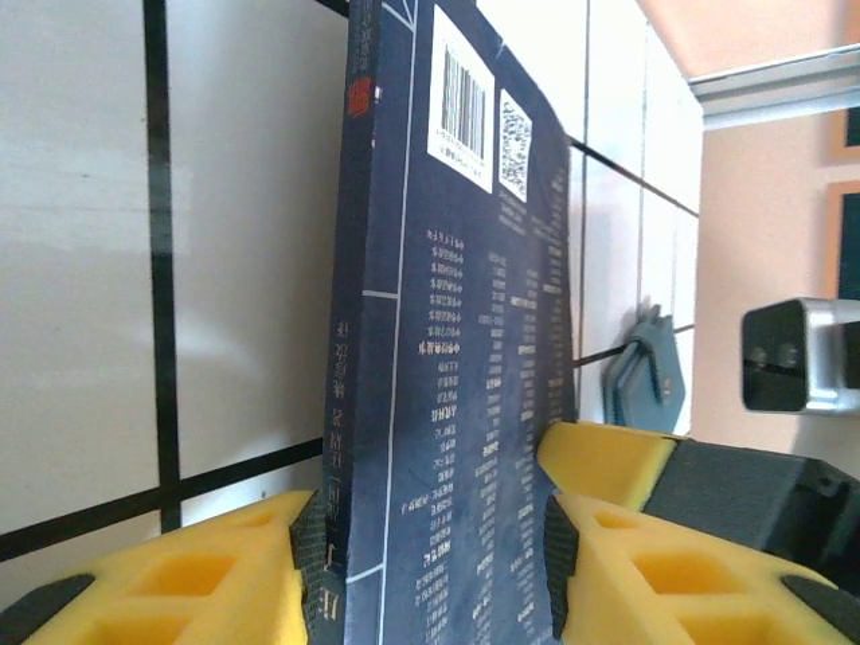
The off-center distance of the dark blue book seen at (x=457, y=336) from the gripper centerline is 5 millimeters to the right.
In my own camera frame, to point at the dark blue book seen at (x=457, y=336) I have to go up.
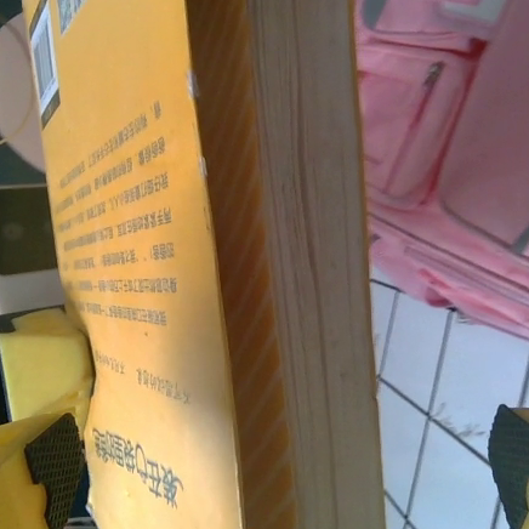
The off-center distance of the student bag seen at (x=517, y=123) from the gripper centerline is 135 millimeters to the right.
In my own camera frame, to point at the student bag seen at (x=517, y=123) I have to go up.
